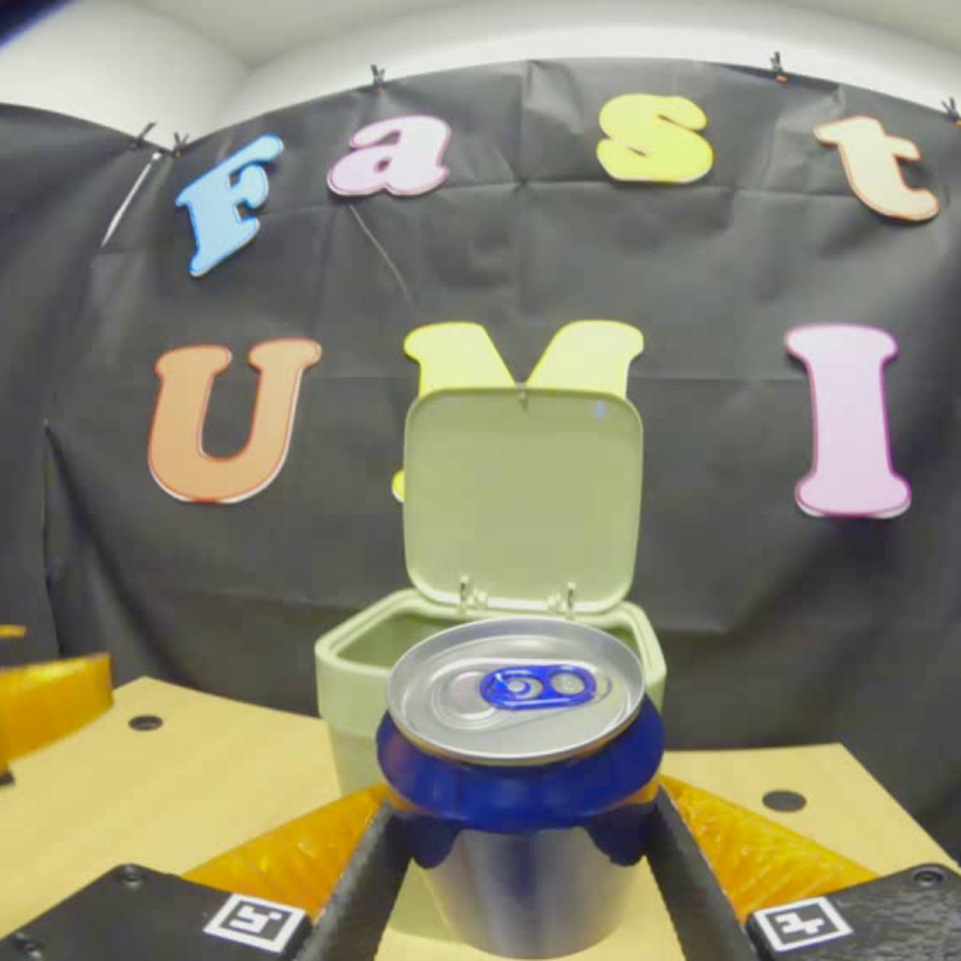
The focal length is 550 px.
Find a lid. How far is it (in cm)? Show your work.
Pixel: (524, 453)
Opposite edges: (407, 496), (639, 503)
Size in the image = √((639 - 407)² + (503 - 496)²) = 232 px
Physical size ≈ 18.9 cm
Distance from the camera = focal length · physical size / size in the image = 550 · 18.9 / 232 = 44.8 cm
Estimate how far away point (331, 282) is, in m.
0.745
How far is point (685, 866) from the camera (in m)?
0.090
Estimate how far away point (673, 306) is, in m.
0.693
